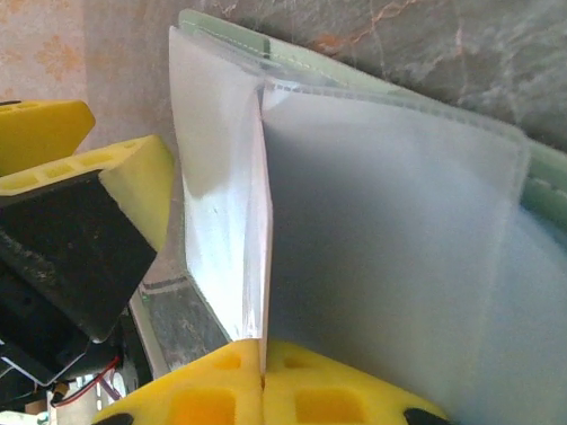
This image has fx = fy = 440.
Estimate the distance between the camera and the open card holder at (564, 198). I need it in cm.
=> 5.4
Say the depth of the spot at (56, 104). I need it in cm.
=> 22.0
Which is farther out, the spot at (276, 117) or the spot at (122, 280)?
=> spot at (122, 280)
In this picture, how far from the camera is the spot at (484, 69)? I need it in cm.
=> 6.2
